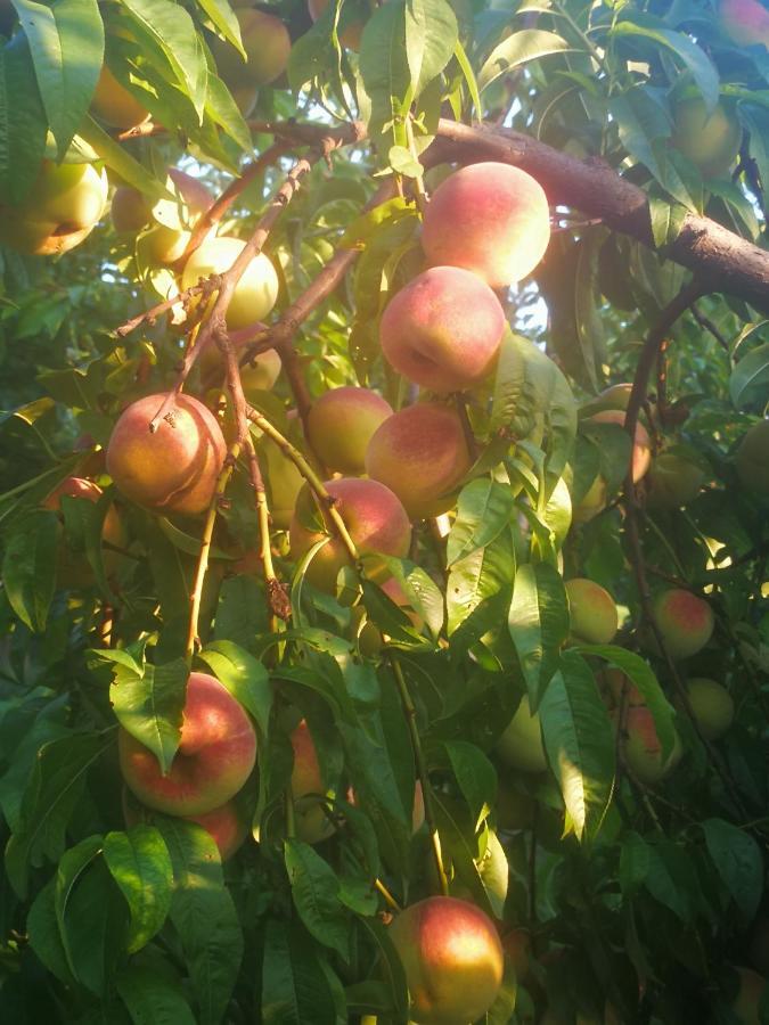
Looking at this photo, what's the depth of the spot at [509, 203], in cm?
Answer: 96.0 cm.
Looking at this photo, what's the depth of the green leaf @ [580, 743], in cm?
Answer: 82.9 cm.
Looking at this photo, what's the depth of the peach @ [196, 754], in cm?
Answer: 79.0 cm.
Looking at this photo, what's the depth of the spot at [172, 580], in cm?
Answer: 96.4 cm.
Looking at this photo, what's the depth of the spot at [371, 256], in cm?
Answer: 100.3 cm.
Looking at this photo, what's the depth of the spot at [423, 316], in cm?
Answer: 89.2 cm.
